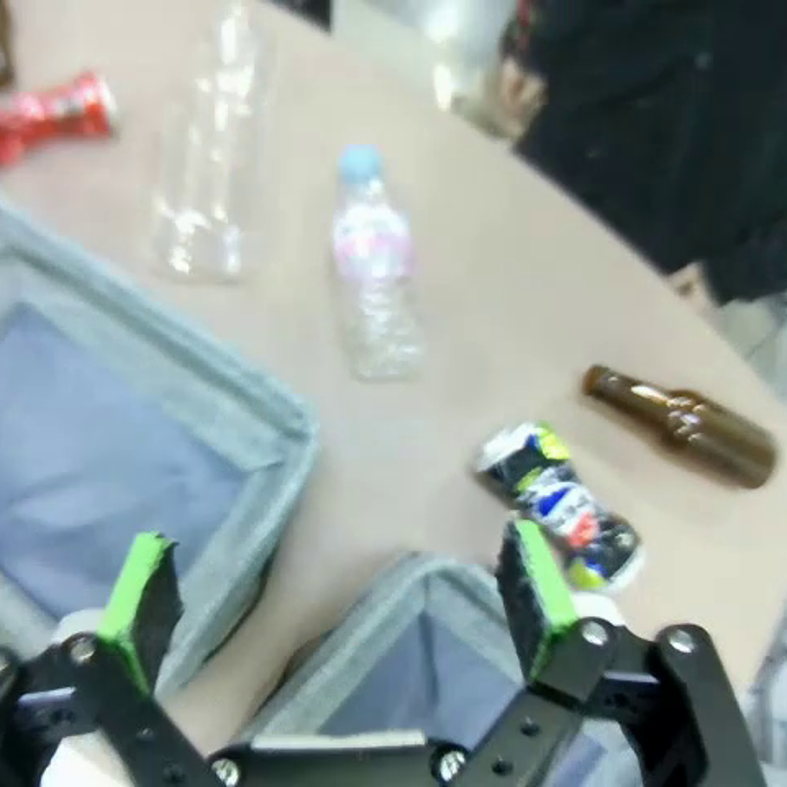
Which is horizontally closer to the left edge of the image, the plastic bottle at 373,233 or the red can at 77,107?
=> The red can
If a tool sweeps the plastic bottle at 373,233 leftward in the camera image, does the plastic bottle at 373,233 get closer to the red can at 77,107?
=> Yes
